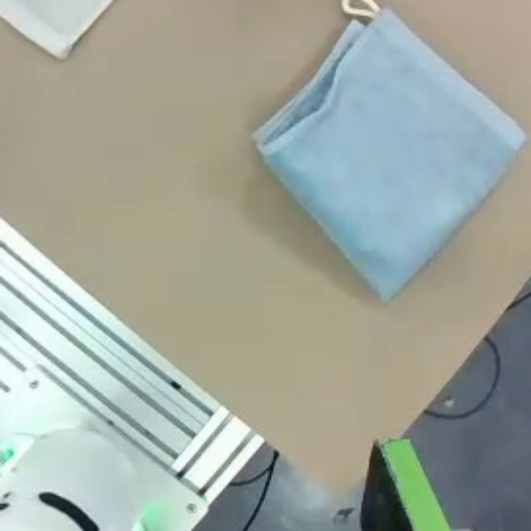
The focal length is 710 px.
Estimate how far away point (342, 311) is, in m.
0.57
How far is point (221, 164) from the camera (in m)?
0.58
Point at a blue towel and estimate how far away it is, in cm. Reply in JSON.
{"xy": [389, 147], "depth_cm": 54.9}
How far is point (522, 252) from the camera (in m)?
0.57
